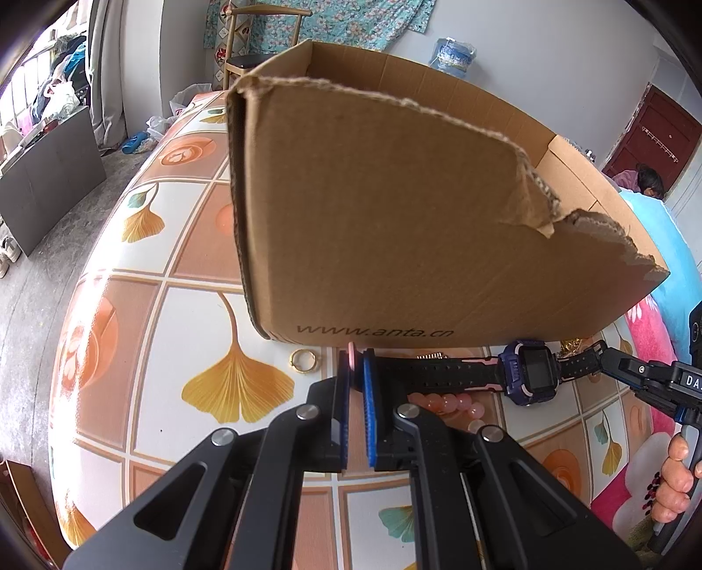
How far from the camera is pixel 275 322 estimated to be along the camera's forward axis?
0.106m

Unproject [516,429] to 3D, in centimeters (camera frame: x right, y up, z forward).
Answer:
(10.0, -8.1, 12.7)

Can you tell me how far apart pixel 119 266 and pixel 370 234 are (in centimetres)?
16.1

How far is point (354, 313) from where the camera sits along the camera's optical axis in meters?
0.103

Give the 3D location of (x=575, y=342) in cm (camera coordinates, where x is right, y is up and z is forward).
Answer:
(20.3, -4.2, 18.0)

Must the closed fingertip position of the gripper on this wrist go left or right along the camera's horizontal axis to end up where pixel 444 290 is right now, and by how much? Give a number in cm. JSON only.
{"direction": "right", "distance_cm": 3.3}

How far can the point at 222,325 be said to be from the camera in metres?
0.125

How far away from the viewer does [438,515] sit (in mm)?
40

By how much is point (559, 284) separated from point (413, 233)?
78 mm

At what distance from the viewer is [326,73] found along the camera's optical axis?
20.0cm

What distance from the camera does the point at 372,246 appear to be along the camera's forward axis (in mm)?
71

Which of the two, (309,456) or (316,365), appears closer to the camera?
(309,456)

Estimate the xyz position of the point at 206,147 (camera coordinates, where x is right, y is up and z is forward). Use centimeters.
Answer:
(-14.3, 14.6, 20.9)

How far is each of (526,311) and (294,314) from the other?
0.108 meters

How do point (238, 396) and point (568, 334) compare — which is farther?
point (568, 334)

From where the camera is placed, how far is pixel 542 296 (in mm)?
99

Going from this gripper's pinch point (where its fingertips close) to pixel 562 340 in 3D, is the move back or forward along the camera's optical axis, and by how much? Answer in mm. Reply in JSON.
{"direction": "forward", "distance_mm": 43}

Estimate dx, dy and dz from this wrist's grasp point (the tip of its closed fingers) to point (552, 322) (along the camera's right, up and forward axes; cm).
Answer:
(12.3, 1.8, 0.0)

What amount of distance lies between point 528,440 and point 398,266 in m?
0.145

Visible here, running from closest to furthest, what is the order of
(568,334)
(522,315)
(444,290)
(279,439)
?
1. (279,439)
2. (444,290)
3. (522,315)
4. (568,334)

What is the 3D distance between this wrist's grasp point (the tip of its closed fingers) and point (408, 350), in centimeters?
3.3

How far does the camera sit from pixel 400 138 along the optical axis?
0.044m

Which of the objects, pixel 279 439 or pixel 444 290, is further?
pixel 444 290

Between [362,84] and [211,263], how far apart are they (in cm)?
22.8

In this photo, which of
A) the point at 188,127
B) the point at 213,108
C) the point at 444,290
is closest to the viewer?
the point at 444,290

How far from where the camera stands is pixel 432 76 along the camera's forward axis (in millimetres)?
203

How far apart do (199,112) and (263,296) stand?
35.7cm
